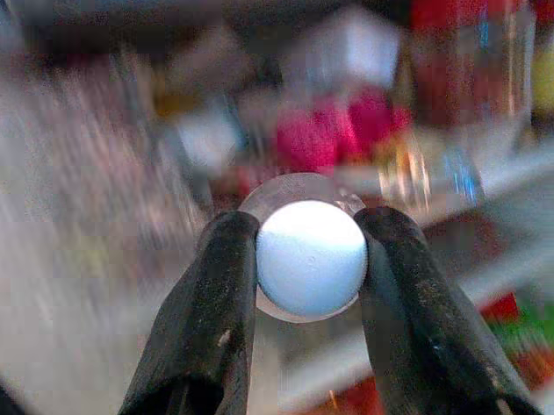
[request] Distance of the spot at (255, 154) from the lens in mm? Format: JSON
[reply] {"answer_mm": 301}
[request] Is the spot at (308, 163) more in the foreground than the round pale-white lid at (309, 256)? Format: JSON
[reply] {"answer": false}
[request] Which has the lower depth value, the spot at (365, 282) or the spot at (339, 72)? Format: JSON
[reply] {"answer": "spot at (365, 282)"}
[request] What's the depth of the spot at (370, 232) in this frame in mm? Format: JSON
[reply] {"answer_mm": 86}
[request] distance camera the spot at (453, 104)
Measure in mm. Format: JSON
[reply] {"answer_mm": 332}
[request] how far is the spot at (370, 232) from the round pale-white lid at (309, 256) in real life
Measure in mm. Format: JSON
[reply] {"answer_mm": 16}
